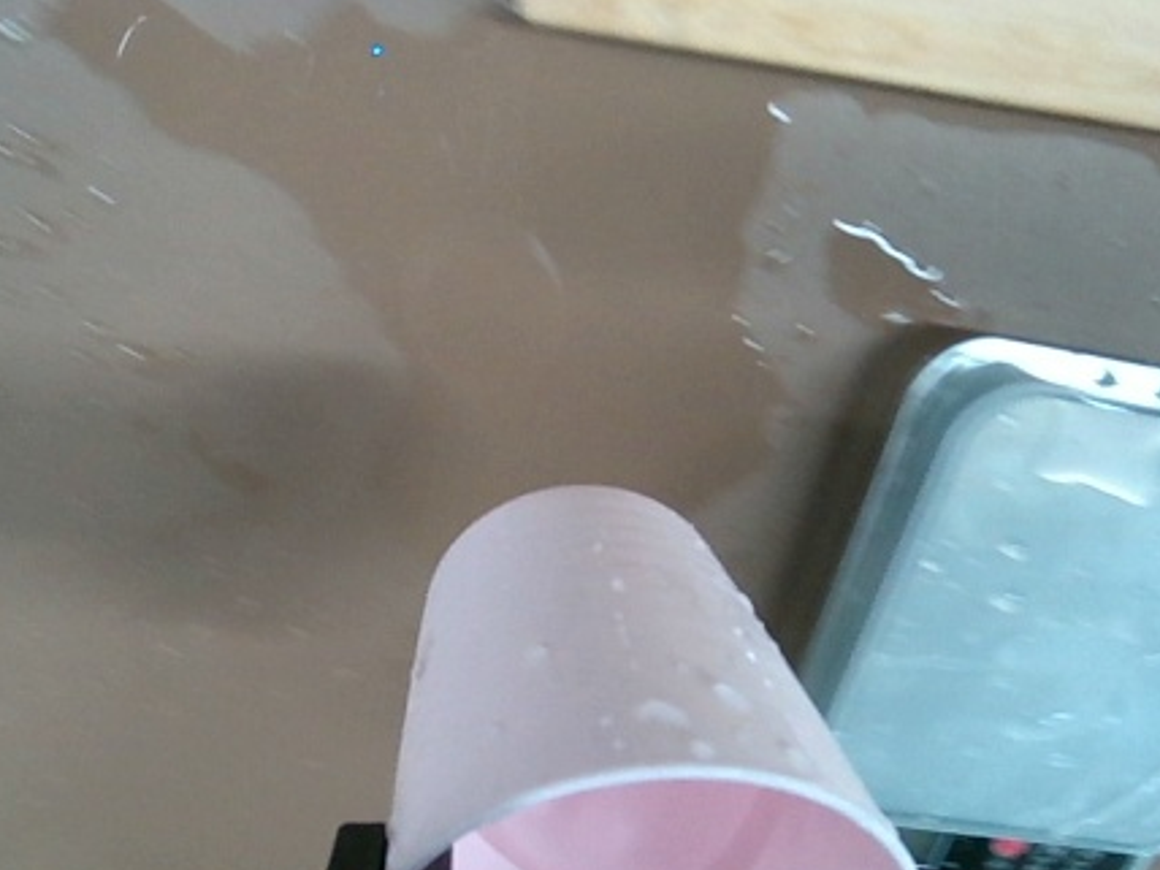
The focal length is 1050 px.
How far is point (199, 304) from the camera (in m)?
0.285
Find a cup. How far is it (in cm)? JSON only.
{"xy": [640, 814], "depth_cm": 19.0}
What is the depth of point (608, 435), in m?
0.307
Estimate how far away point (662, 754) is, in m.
0.122
